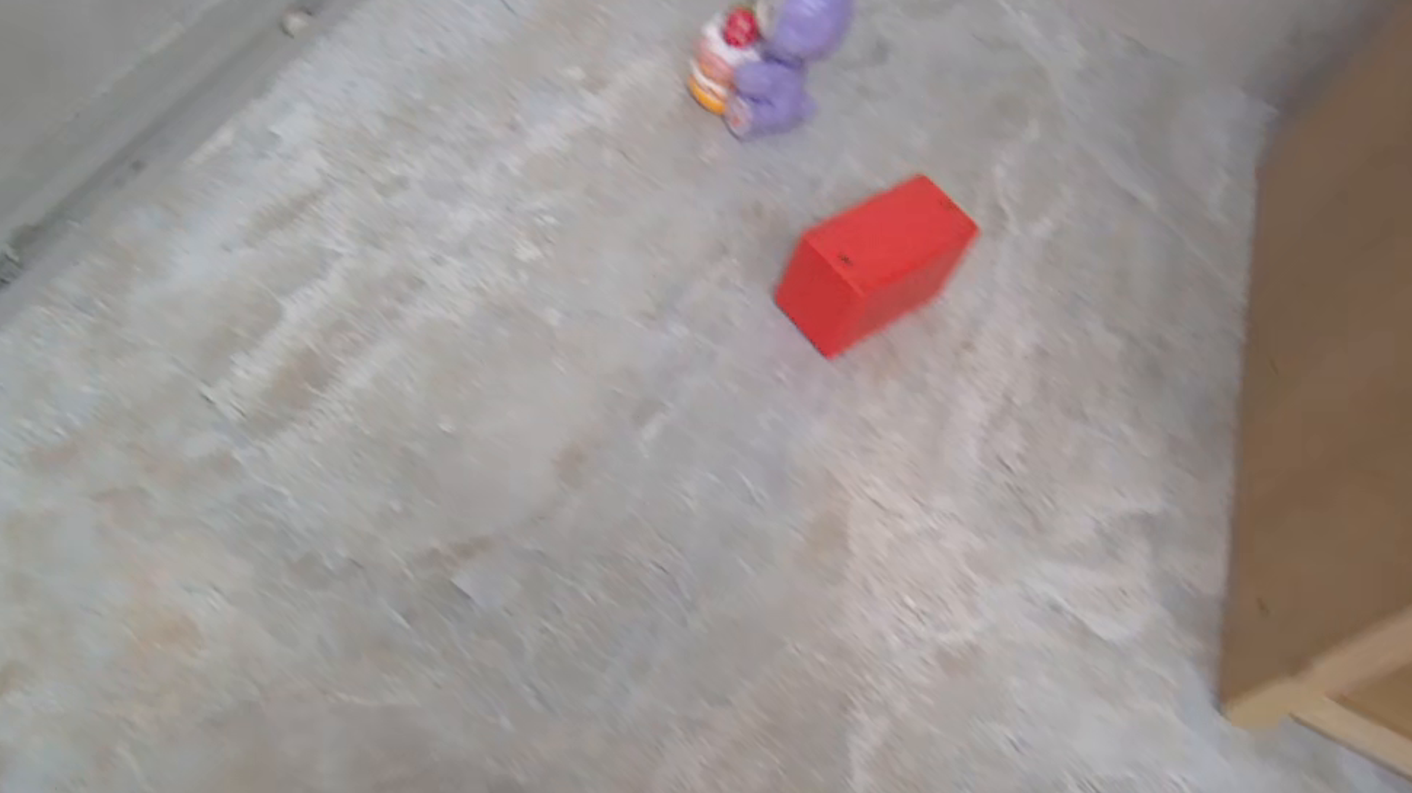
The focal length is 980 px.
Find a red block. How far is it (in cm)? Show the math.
Position in the image: (877, 255)
Opposite edges: (787, 313), (960, 210)
Apparent size = sqrt((960 - 787)^2 + (313 - 210)^2) = 201 px
True size: about 6.3 cm
Distance from the camera = focal length * true size / apparent size = 980 * 6.3 / 201 = 30.7 cm
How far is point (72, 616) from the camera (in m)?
0.223
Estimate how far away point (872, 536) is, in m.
0.276
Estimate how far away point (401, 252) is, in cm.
29.4
